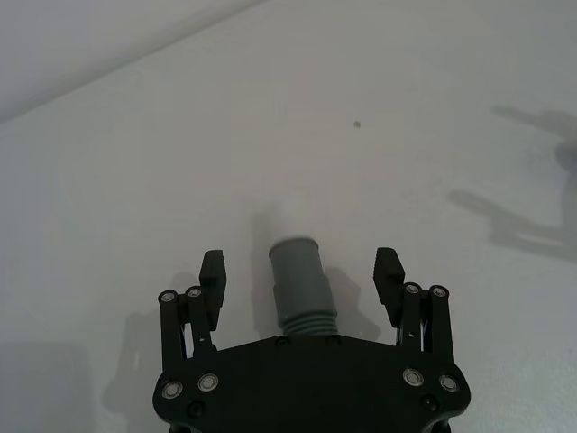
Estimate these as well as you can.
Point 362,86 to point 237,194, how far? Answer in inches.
5.0 inches

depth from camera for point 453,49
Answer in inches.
10.9 inches

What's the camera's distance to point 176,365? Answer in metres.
0.101 metres

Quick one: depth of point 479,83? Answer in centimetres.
26.0 centimetres

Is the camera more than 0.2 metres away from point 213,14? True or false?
true

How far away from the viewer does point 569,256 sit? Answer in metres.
0.195 metres

